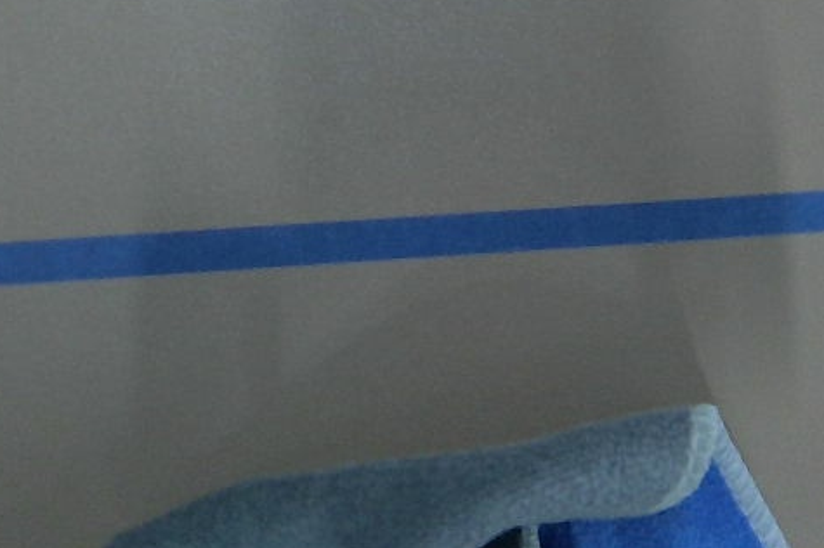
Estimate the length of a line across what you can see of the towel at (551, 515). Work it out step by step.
Actual span ≈ 15.2 cm
Edges: (165, 515), (769, 515)
Span in pixels = 769 - 165 = 604 px
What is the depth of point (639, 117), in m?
0.21
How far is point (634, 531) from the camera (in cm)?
19.4
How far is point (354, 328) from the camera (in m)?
0.20
